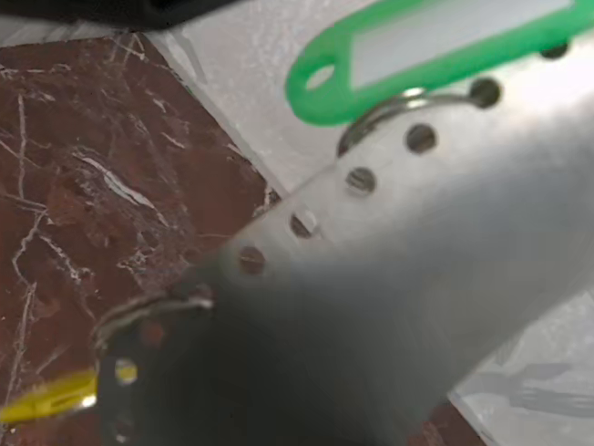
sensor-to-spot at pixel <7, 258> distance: 49.5 centimetres.
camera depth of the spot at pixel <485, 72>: 8.4 centimetres.
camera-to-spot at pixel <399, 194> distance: 9.2 centimetres.
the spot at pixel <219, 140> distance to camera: 74.8 centimetres.
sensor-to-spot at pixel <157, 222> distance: 61.2 centimetres.
